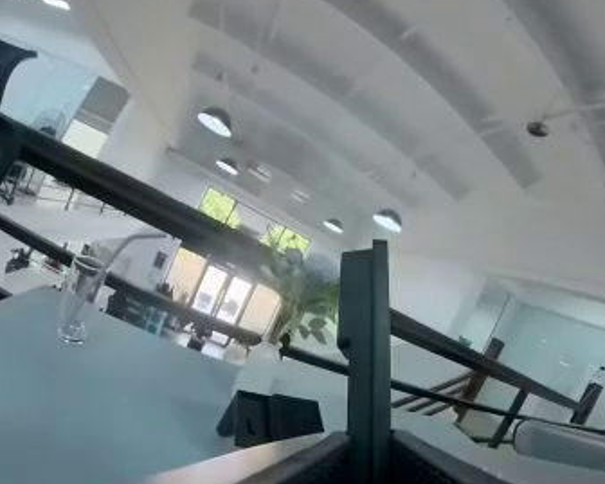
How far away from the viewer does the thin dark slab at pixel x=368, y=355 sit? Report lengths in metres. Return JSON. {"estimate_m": 0.095}
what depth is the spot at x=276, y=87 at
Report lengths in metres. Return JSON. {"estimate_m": 4.806}
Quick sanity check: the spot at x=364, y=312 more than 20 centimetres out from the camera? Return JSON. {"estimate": false}
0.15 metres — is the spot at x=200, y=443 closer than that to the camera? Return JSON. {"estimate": false}
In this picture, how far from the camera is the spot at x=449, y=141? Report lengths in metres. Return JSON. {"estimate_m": 3.746}
